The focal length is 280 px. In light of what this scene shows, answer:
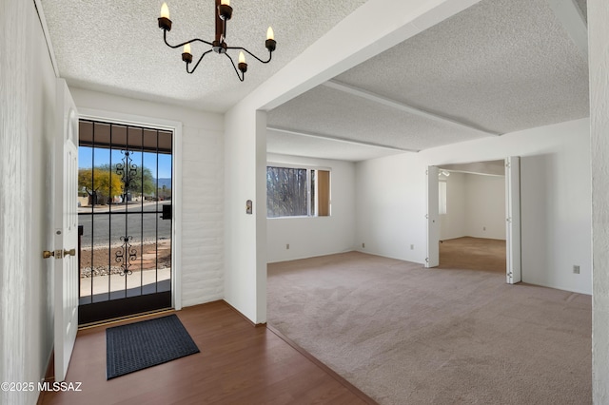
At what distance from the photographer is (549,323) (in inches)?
115

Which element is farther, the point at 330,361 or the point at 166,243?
the point at 166,243

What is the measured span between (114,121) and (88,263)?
3.09 metres

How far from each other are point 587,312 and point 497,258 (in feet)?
11.0

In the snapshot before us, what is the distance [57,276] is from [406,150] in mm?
5864

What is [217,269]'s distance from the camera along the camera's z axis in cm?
356

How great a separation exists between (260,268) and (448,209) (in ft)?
27.6

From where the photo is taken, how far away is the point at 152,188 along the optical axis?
4586 mm

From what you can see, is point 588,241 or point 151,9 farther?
point 588,241

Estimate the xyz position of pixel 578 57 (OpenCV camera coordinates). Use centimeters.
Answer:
(220, -117, 224)

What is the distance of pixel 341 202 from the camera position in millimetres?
7336

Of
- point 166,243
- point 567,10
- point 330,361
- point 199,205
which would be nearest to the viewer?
point 567,10

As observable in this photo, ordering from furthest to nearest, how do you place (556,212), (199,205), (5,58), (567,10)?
(556,212)
(199,205)
(567,10)
(5,58)

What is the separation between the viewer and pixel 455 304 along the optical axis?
11.5 ft

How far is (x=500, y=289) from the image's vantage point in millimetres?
4102

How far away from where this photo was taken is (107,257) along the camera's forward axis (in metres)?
5.09

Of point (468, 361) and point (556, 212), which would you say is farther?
point (556, 212)

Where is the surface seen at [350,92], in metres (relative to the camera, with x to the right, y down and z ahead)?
(0.48, -1.14, 2.90)

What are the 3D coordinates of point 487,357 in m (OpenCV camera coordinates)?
(1.50, 1.27, 2.29)

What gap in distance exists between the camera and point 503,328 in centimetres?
283

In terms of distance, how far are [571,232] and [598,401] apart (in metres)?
4.49

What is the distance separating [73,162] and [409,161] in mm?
5861

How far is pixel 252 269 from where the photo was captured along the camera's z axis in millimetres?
2908
